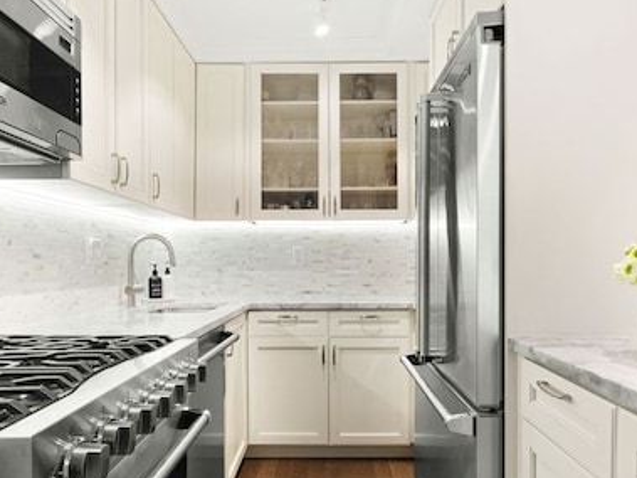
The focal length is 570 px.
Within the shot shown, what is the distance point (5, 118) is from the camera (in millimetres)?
1321

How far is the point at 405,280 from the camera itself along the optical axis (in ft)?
12.7

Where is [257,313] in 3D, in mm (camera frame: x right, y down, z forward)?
(-355, 443, 3342)

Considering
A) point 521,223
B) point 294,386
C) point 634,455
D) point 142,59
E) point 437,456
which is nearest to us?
point 634,455

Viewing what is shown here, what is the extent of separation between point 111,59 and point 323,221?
1.83 m

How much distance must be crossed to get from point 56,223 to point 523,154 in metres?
1.81

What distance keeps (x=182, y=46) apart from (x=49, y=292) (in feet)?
5.74

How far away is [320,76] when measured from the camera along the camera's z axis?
3670mm

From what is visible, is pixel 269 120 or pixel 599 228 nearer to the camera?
pixel 599 228

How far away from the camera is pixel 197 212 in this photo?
363 centimetres

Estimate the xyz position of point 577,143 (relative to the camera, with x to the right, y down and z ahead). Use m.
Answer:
(0.74, -0.27, 1.64)

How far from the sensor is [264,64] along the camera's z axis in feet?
12.1

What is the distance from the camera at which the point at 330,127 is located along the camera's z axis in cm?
365

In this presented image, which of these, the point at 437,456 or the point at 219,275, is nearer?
the point at 437,456

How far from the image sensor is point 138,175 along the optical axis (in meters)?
2.49

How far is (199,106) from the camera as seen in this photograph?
3686mm

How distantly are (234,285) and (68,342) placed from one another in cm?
236

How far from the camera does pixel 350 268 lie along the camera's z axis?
389cm

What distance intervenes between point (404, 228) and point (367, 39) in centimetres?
122

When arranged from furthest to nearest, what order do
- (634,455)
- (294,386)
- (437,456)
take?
(294,386), (437,456), (634,455)

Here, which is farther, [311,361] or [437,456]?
[311,361]

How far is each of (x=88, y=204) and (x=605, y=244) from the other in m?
2.06

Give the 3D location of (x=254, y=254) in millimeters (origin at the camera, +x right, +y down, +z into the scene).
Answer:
(-437, 114, 3915)
